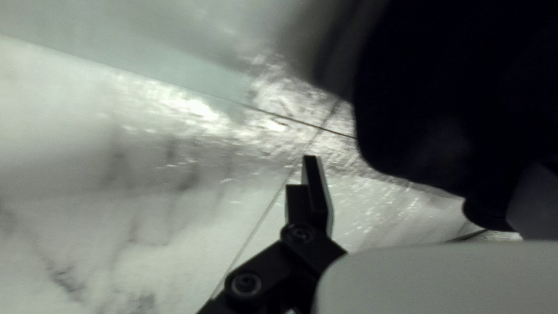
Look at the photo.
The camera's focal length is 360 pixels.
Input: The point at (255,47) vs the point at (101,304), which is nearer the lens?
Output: The point at (255,47).
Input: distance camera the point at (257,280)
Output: Approx. 9.6 centimeters.
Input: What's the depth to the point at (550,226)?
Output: Approx. 13.1 centimeters.
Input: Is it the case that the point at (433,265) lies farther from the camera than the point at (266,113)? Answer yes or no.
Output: No.
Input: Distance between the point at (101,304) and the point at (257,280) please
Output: Approx. 14.7 centimeters.
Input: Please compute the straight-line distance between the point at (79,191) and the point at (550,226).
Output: Approx. 18.3 centimeters.
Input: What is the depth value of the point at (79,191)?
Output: Approx. 14.8 centimeters.
